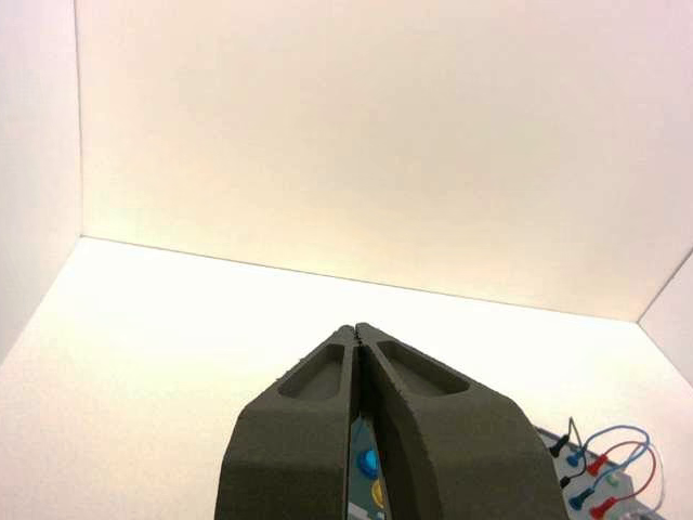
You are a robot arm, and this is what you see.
<question>Camera-wise, the spot at 14,472 or the spot at 192,382, which is closer?
A) the spot at 14,472
B) the spot at 192,382</question>
<answer>A</answer>
<question>Can you tell how far the spot at 116,310 is from the camera?
A) 1268 mm
B) 643 mm
C) 326 mm</question>
<answer>B</answer>
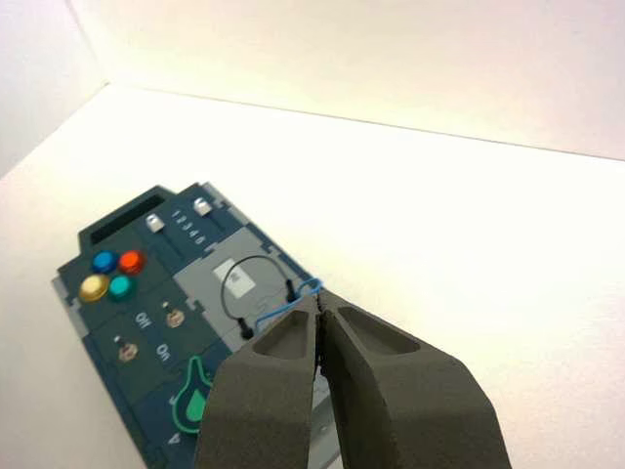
<question>Camera-wise, the spot at 462,450 or the spot at 39,343, which is closer?
A) the spot at 39,343
B) the spot at 462,450</question>
<answer>B</answer>
<question>Can you tell how far the spot at 382,388 is from the camera?
A) 51 mm
B) 76 mm</question>
<answer>B</answer>
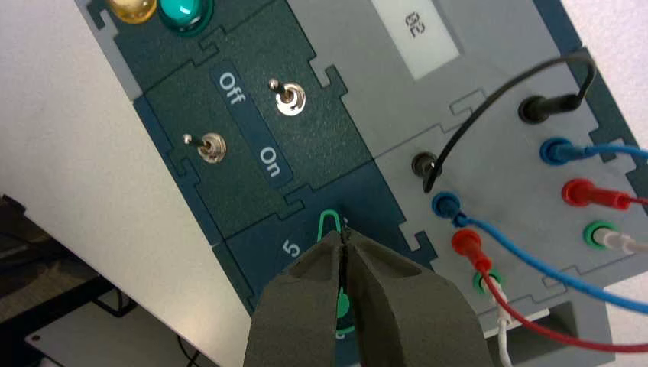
<question>Camera-wise, the spot at 405,344 or the spot at 372,19, which is closer?
A) the spot at 372,19
B) the spot at 405,344</question>
<answer>B</answer>
<question>Can you tell how far the spot at 176,54 is from the camera?
A) 187 mm
B) 94 mm</question>
<answer>A</answer>
